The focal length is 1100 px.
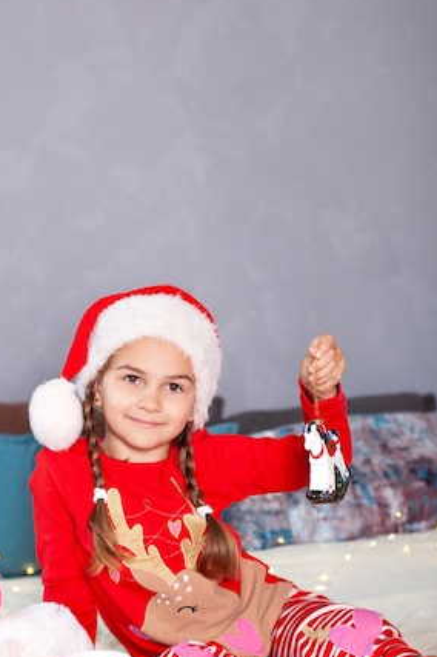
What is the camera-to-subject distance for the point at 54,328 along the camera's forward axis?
9.49ft

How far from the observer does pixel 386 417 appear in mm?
2877

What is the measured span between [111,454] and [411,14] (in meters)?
1.98

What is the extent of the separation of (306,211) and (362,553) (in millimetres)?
1079

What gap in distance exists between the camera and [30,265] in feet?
9.48

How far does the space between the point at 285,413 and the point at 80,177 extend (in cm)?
82

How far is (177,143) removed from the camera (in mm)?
3032

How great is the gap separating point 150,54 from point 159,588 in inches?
68.8

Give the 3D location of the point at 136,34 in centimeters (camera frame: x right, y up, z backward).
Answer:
(-22, 79, -301)

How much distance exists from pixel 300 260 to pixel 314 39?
0.63m

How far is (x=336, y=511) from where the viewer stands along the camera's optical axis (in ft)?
8.61

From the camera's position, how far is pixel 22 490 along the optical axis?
7.95 ft

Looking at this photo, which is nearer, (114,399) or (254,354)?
(114,399)

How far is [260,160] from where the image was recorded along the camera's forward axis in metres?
3.11

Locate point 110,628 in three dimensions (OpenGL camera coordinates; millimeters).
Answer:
(-179, -496, -1800)

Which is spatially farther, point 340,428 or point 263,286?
point 263,286

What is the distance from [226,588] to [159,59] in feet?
5.66

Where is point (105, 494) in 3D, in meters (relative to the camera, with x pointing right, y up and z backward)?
(-0.18, -0.27, -1.76)

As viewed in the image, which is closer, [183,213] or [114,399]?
[114,399]

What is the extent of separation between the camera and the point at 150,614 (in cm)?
168

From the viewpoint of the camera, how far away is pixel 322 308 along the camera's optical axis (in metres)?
3.14
